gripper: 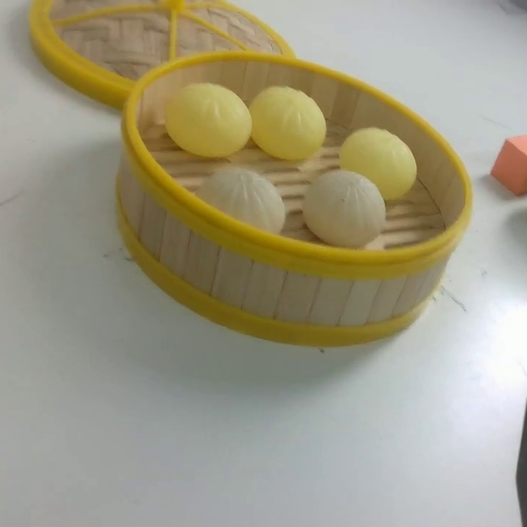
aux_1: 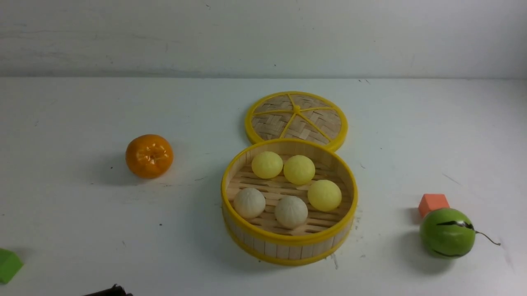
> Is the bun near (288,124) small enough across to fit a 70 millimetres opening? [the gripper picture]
yes
